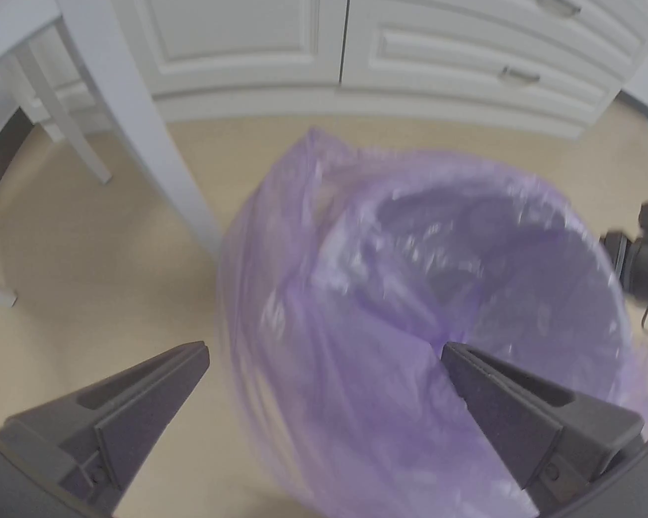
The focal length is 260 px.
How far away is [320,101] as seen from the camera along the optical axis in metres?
0.478

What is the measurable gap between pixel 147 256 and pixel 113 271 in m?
0.069

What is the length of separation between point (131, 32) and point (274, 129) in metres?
0.340

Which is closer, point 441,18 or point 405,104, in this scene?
point 441,18

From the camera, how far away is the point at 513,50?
1.094ft

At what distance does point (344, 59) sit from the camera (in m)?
0.383

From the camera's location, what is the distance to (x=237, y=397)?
1.018 ft

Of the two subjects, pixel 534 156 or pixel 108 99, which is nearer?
pixel 108 99

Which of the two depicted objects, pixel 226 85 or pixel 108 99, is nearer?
pixel 108 99

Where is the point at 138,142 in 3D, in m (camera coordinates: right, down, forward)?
(-0.114, -0.067, 0.124)

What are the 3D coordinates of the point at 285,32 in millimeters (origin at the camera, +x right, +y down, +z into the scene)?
(-66, -377, 327)

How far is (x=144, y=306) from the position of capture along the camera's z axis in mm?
342

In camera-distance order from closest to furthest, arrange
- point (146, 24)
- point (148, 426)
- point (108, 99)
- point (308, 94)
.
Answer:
point (148, 426) < point (108, 99) < point (146, 24) < point (308, 94)

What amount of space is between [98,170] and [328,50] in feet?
1.649

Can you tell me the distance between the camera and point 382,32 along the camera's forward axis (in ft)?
1.088

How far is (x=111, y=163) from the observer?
441mm

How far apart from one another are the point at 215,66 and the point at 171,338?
47.1cm

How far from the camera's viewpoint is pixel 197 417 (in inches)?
11.59

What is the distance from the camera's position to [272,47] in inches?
13.86

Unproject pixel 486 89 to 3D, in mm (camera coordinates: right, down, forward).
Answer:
(363, -362, 431)

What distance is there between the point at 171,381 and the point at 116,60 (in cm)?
14.6

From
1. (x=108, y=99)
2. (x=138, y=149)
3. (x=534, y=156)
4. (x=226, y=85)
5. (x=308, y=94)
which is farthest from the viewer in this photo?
(x=534, y=156)

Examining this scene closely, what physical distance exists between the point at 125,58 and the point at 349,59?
425mm
